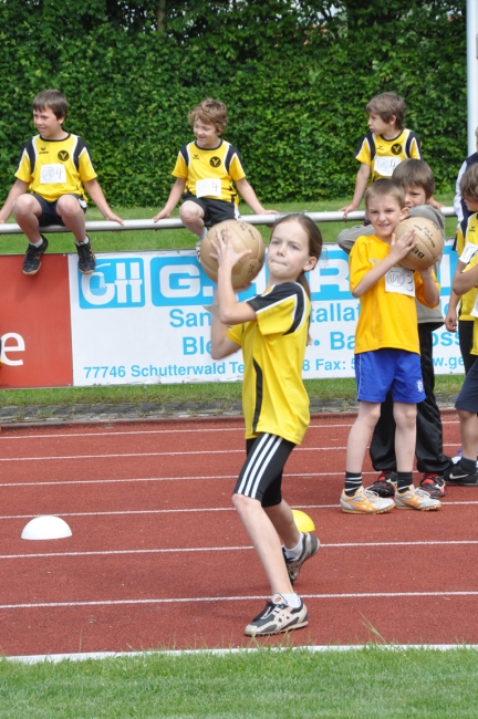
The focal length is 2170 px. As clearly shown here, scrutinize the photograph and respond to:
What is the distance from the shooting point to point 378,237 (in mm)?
13555

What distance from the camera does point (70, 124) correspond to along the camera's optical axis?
141ft

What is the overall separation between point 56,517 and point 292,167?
98.3ft

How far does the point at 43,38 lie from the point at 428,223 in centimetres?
3082

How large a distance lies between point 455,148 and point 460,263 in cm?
2923

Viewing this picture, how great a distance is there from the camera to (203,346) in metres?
20.9

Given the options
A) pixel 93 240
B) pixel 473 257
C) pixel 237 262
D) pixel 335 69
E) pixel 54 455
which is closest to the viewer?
pixel 237 262

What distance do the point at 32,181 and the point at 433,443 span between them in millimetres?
6806

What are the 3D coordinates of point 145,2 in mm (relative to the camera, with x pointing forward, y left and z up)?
(46625, 2007, 7658)

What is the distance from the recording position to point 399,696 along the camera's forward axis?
781 centimetres

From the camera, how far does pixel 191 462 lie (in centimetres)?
1775

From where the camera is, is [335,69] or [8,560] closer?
[8,560]

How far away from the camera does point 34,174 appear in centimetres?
2022

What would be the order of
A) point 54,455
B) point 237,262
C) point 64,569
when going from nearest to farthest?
point 237,262 < point 64,569 < point 54,455

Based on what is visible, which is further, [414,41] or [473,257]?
[414,41]

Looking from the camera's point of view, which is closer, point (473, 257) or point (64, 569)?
point (64, 569)

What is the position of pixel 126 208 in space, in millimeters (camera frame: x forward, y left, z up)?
(42469, 2195, 2952)

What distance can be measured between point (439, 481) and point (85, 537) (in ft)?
8.88

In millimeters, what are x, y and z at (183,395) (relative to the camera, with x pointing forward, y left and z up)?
(24594, 633, -407)

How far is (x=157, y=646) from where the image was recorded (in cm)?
930

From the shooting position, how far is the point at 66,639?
9.70 metres

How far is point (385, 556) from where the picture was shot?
12.1m

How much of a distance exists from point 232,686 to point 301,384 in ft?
8.09
